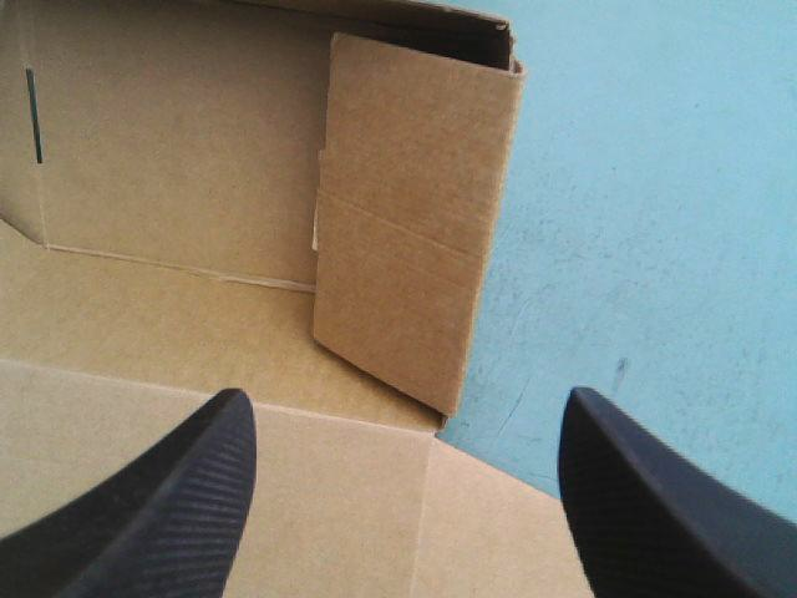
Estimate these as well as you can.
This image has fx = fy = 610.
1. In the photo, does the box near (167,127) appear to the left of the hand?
Yes
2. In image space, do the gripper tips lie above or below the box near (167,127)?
Below
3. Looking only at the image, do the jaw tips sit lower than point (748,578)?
No
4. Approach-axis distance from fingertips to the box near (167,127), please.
283 mm
